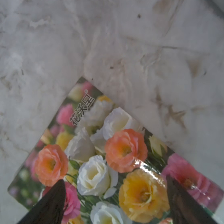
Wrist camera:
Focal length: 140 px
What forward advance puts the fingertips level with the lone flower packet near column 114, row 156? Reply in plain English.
The along-axis distance from the fingertips to the lone flower packet near column 114, row 156 works out to 0.6 inches.
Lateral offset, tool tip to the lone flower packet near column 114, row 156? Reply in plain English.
The horizontal offset in the image from the tool tip to the lone flower packet near column 114, row 156 is 0.1 inches to the left.
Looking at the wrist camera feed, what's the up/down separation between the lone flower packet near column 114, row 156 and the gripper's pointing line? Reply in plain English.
Viewed through the wrist-mounted camera, the lone flower packet near column 114, row 156 is displaced vertically from the gripper's boresight by 0.4 inches up.
